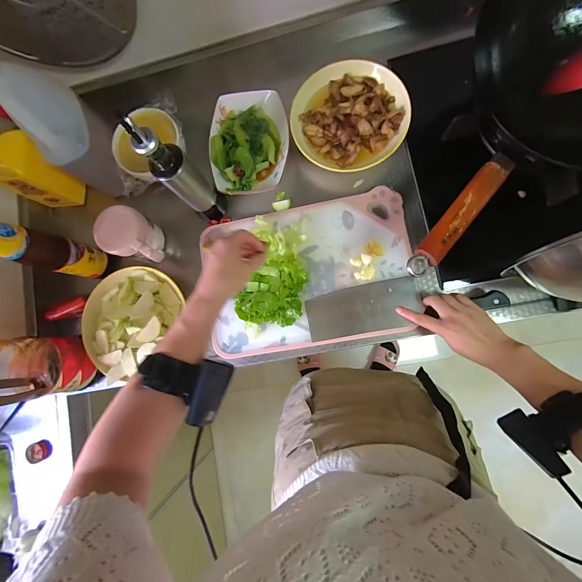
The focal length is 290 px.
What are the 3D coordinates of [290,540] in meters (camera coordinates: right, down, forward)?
(0.000, 0.178, 0.209)

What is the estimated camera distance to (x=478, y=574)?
190 mm

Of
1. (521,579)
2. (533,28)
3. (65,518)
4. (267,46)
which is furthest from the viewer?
(267,46)

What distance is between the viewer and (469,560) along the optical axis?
20.0 centimetres

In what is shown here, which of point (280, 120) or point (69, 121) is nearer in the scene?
point (69, 121)

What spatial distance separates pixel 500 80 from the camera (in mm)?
406

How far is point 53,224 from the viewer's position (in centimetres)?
59.3

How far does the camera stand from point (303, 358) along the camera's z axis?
1227mm

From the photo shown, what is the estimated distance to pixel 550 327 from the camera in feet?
3.924

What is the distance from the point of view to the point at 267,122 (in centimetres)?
52.9

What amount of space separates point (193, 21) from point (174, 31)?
52 mm

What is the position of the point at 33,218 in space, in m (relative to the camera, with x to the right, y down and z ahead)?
(-0.498, -0.140, 0.566)

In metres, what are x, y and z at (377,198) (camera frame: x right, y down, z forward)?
(0.152, -0.163, 0.515)

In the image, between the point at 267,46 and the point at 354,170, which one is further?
the point at 267,46

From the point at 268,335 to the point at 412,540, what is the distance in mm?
342

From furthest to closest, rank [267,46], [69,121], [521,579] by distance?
[267,46] > [69,121] > [521,579]

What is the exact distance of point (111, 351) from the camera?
51.4 centimetres

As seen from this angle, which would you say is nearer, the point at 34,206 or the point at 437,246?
the point at 437,246

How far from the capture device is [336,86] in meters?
0.532

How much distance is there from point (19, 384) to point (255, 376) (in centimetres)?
101.4

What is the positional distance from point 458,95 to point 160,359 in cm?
67.3

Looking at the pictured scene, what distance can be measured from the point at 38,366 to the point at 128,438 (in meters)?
0.364

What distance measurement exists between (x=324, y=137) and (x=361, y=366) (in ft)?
3.196
